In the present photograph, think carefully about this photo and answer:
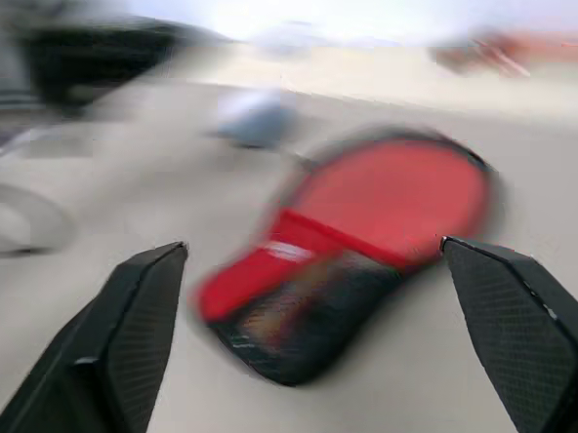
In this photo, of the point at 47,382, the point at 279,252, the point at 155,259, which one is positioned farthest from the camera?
the point at 279,252

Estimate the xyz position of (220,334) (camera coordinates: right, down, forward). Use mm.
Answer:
(-42, 72, 232)

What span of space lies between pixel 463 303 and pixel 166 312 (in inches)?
2.87

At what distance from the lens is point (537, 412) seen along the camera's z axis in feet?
0.23

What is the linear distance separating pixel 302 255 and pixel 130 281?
0.19 metres

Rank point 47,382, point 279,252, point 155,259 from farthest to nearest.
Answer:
point 279,252
point 155,259
point 47,382

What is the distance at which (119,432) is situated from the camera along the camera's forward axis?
2.56 inches

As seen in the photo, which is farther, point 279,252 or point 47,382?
point 279,252

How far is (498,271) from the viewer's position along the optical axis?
0.266 feet

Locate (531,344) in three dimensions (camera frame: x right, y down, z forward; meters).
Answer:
(0.044, 0.023, 0.070)

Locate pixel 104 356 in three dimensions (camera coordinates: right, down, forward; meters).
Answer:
(-0.029, 0.022, 0.059)

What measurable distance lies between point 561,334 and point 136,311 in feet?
0.24

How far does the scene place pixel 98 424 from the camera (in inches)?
2.46

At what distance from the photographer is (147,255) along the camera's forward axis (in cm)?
8.7

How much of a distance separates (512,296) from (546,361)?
1.3 cm

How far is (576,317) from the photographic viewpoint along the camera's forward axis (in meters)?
0.07

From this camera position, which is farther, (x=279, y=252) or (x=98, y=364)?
(x=279, y=252)

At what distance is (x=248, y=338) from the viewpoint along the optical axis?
224mm

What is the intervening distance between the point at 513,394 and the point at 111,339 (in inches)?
2.99

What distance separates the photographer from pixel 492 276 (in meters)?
0.08

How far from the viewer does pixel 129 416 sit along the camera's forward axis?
2.57 inches
